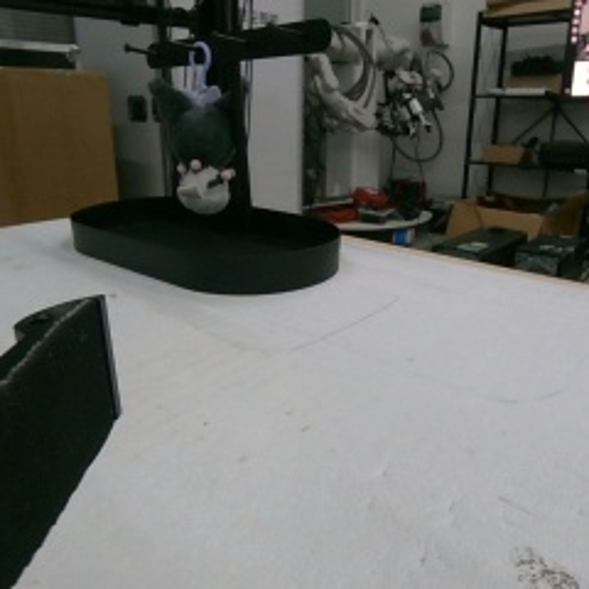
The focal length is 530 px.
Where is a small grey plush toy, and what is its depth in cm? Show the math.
Position in the image: (202, 141)
Edge pixels: (190, 95), (202, 212)
Apparent span = √((202 − 190)² + (212 − 95)²) = 118 px
True span ≈ 10.9 cm
Distance from the camera = focal length × true span ÷ apparent span = 530 × 10.9 ÷ 118 = 49.0 cm
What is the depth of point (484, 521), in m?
0.182
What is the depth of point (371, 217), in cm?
309.6
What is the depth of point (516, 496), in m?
0.194
